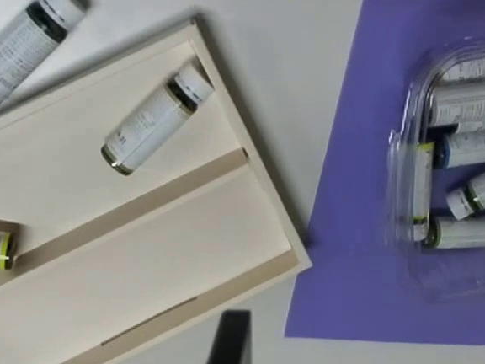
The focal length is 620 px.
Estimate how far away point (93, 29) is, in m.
0.361
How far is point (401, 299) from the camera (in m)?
0.512
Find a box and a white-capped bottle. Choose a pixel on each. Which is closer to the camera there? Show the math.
Box: at (153, 244), depth ≈ 43.0 cm
White-capped bottle: at (146, 129), depth ≈ 37.3 cm
Compare the depths: 37.3 < 43.0
Closer: white-capped bottle
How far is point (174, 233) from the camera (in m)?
0.430
